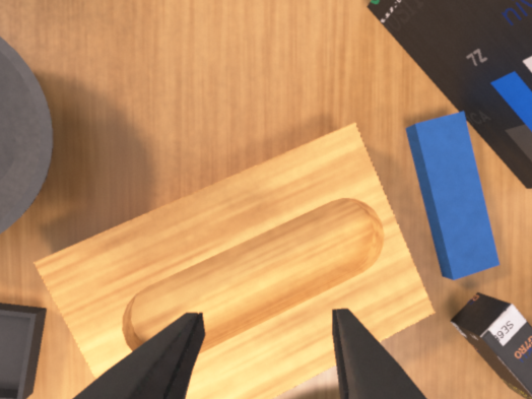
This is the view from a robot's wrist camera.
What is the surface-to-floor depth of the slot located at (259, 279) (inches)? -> 0.6
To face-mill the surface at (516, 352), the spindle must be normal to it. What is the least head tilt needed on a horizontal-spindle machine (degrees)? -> 90
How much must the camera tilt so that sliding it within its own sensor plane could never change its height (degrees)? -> 5
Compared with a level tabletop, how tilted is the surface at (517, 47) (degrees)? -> 90
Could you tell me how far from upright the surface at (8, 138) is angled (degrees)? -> 90
